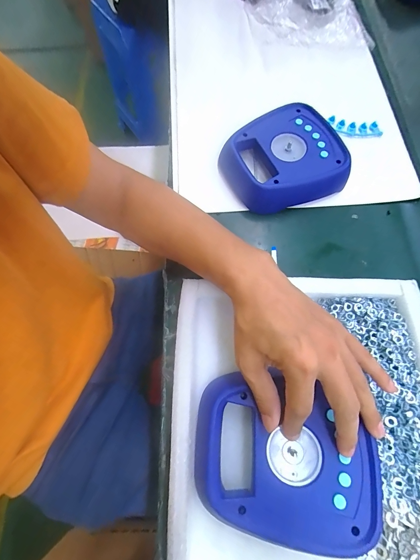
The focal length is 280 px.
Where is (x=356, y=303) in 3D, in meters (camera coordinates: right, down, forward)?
(0.181, 0.029, 0.341)

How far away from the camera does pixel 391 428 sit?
0.295m

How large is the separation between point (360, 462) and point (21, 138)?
0.435 m

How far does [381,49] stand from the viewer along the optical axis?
0.505 metres

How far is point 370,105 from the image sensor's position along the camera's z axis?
1.797 feet

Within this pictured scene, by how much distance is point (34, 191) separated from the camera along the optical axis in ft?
0.957

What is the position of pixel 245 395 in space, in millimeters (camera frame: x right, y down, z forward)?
(37, 120, 286)

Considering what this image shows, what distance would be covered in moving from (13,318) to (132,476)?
0.300 meters

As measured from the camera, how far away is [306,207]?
0.427 metres

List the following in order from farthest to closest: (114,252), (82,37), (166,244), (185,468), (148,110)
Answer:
(82,37), (148,110), (114,252), (166,244), (185,468)

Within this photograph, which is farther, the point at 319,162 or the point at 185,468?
the point at 319,162

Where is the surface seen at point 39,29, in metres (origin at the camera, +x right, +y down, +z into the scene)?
(-0.880, -1.294, 1.427)

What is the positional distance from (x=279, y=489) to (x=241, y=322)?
159mm

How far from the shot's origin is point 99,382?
439 millimetres

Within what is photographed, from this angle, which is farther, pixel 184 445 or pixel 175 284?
pixel 175 284

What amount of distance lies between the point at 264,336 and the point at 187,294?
0.131 metres

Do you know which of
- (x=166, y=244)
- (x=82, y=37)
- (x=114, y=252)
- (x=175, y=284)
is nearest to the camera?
(x=166, y=244)

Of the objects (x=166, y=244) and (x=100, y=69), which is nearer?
(x=166, y=244)

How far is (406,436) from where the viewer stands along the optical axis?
0.958 ft

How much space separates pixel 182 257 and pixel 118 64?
1111 mm

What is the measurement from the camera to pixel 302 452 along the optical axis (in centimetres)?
27.1

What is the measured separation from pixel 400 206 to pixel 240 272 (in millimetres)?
318

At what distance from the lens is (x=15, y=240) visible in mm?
283
